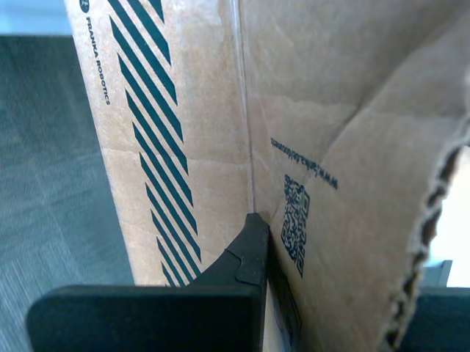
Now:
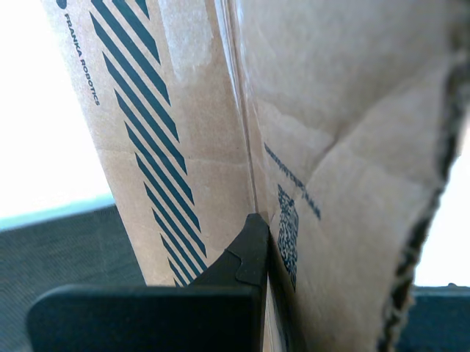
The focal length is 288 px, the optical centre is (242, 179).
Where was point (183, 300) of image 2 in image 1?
on the gripper
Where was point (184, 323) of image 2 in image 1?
on the gripper
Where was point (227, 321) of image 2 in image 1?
on the gripper
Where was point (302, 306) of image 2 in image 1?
on the gripper
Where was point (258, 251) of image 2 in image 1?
on the gripper
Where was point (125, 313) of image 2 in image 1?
on the gripper
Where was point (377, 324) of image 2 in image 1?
on the gripper
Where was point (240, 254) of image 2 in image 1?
on the gripper
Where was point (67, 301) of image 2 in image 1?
on the gripper
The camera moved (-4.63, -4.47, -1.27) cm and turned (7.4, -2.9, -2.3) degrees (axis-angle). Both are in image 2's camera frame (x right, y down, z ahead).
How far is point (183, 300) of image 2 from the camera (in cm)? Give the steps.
Same point in image 1: it moves with the camera, so can't triangulate
Estimated depth ~ 3.3 cm
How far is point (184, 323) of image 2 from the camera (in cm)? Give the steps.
Same point in image 1: it moves with the camera, so can't triangulate
Estimated depth ~ 3.4 cm
